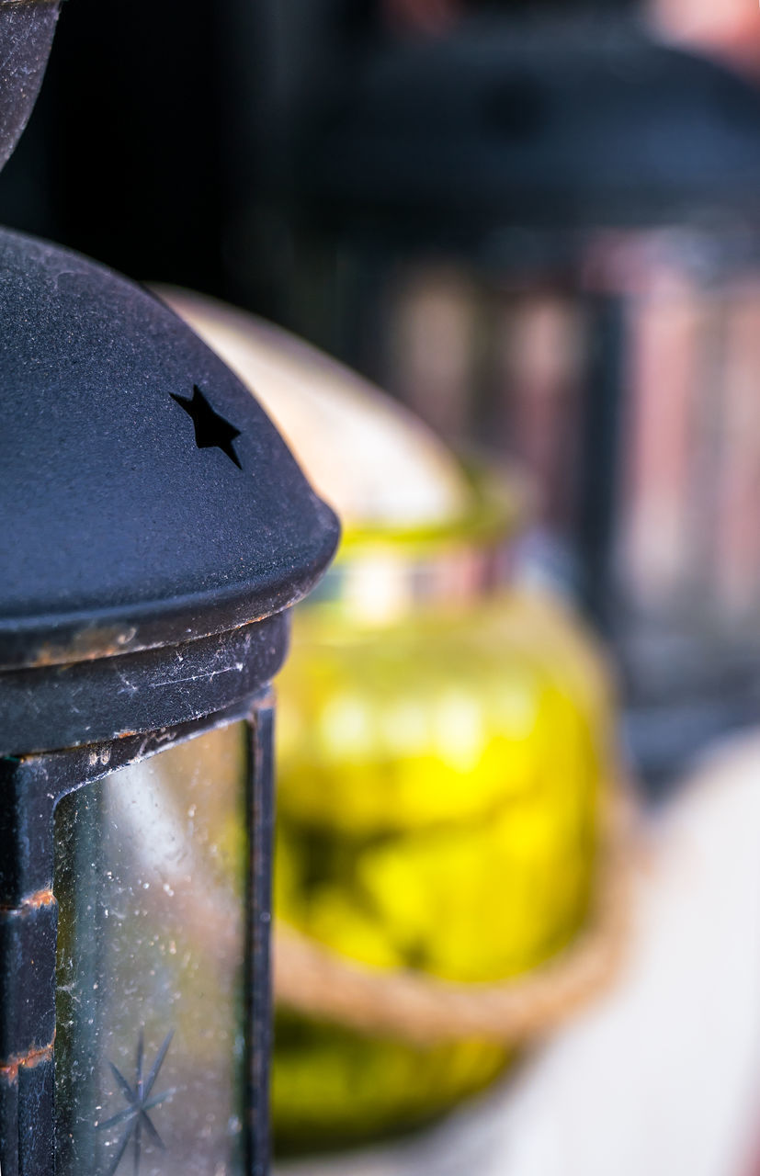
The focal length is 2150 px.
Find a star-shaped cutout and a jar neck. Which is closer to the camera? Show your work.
Star-shaped cutout: pixel (209, 424), depth ~ 40.2 cm
Jar neck: pixel (412, 580), depth ~ 61.4 cm
Compare the depths: 40.2 < 61.4
Closer: star-shaped cutout
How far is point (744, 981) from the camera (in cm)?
74.6
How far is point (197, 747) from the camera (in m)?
0.41
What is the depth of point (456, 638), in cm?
62.1
